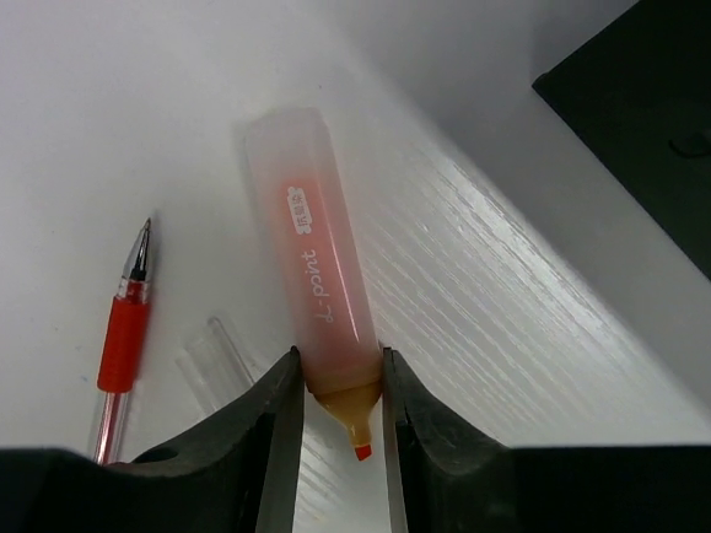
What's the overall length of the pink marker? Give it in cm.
10.9
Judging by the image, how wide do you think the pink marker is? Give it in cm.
2.2
